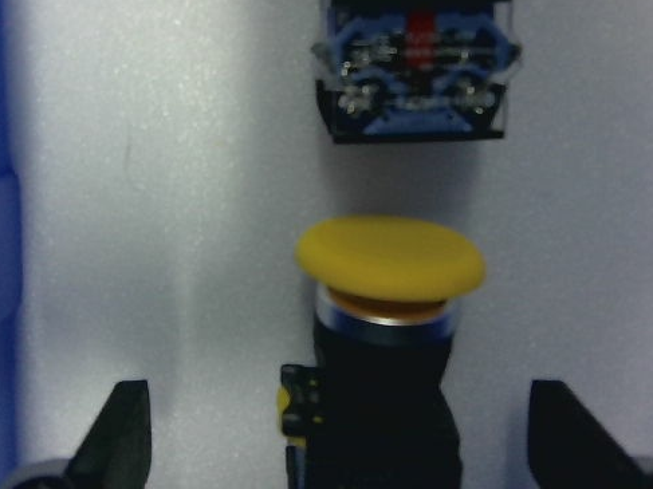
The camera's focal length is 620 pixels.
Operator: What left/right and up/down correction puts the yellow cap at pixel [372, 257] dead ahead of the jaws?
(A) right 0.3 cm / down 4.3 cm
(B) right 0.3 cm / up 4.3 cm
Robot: (B)
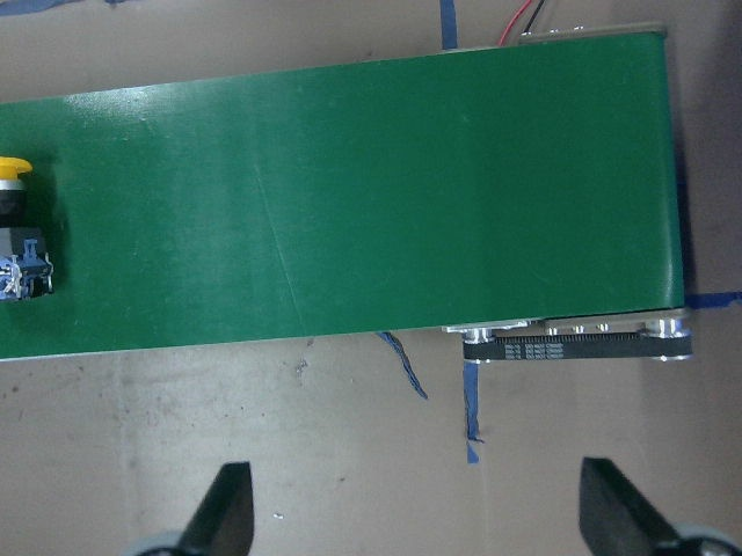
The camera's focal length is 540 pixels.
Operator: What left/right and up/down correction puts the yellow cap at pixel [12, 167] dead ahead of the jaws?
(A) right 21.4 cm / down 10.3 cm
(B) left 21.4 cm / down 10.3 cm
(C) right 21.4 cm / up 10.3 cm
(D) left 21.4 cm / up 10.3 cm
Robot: (D)
